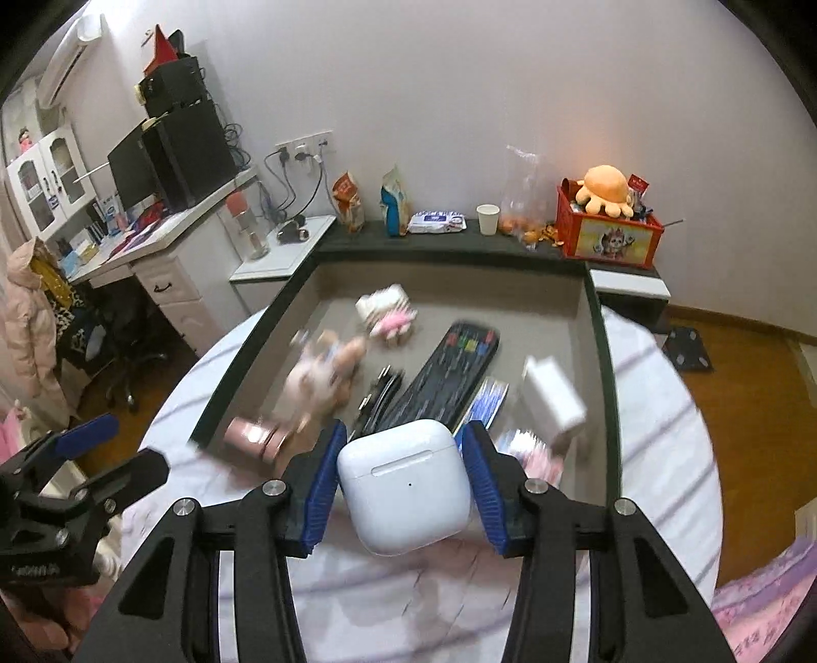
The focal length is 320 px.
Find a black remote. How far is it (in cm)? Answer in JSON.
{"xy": [442, 378], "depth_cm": 23.8}
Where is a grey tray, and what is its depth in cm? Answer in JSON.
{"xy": [600, 357], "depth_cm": 19.5}
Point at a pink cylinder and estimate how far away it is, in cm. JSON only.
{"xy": [256, 439], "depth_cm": 19.2}
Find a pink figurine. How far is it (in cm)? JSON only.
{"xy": [319, 378], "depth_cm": 21.6}
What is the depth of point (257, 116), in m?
0.859
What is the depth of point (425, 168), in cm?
95.1
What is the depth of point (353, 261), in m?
0.319
